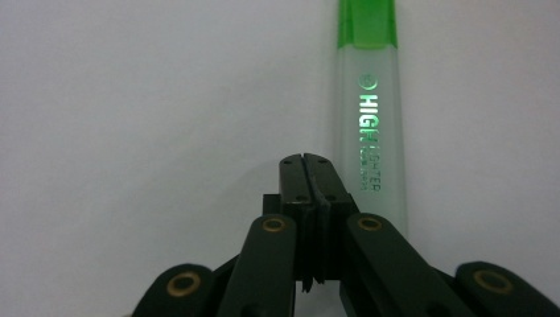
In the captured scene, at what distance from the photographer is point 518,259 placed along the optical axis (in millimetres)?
107

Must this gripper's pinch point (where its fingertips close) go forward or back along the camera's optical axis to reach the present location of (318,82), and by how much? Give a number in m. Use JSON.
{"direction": "forward", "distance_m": 0.026}

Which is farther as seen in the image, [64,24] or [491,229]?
[64,24]

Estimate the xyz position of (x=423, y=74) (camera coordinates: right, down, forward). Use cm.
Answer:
(6.7, -4.0, 13.4)

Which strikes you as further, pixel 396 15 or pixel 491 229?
pixel 396 15

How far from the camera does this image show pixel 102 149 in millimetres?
142

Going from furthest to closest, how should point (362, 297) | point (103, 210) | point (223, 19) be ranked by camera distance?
point (223, 19)
point (103, 210)
point (362, 297)

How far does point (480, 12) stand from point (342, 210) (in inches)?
5.28

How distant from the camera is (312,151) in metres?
0.131

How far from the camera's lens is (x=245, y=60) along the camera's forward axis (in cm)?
14.8

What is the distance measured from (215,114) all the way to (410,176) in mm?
93

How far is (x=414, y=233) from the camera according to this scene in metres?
0.115

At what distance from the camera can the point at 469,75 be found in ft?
0.430

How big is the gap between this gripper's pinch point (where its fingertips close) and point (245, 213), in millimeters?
31

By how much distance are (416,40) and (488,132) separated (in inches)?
2.16

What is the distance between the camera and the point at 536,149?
118mm

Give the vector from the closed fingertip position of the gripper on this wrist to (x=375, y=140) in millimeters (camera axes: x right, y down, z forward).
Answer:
(32, -15, 12)

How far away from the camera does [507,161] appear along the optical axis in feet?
0.387

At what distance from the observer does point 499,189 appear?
11.5 centimetres

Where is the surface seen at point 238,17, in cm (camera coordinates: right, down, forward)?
(-2.3, -7.7, 15.7)

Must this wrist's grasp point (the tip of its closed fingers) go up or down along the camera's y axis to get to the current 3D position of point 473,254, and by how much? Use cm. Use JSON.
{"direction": "down", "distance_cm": 2.9}

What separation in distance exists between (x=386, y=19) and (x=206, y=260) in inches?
5.53

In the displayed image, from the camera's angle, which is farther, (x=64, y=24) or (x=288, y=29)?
(x=64, y=24)

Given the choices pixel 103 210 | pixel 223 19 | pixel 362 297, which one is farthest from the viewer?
pixel 223 19

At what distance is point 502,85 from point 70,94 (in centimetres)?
21.6

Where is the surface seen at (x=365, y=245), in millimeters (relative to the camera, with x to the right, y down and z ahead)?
(19, 20, 65)

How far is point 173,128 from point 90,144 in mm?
44
